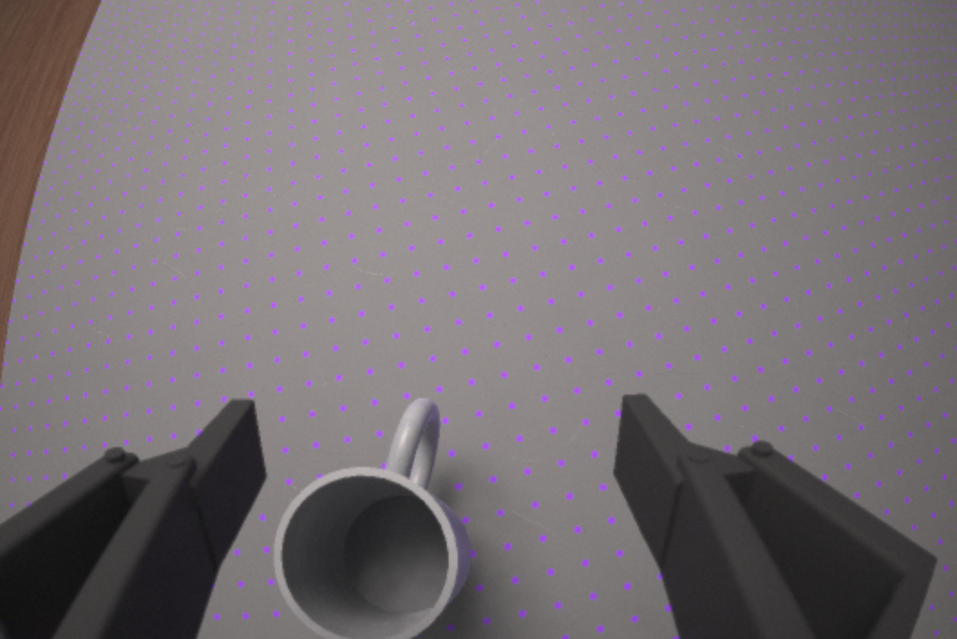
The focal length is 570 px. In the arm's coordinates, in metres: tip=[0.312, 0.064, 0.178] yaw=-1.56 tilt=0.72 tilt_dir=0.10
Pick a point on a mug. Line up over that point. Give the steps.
Mug: at (375, 545)
Spot straight below the gripper: (470, 493)
Gap right in the picture ≈ -0.046 m
Gap up in the picture ≈ -0.027 m
Picture right, in the arm's axes = (cos(yaw), sin(yaw)) = (cos(-1.56), sin(-1.56)) = (0.011, -1.000)
Picture up, in the arm's axes = (-sin(yaw), cos(yaw)) = (1.000, 0.011)
Move = gap right × picture right + gap up × picture up = -0.046 × (0.011, -1.000) + (-0.027) × (1.000, 0.011) = (-0.028, 0.046) m
Target = tip + move = (0.312, 0.064) + (-0.028, 0.046) = (0.284, 0.110) m
Length of the move = √((-0.028)² + 0.046²) = 0.054 m
Lined up before the move (within 0.02 m)? 0.054 ≥ 0.02, so no
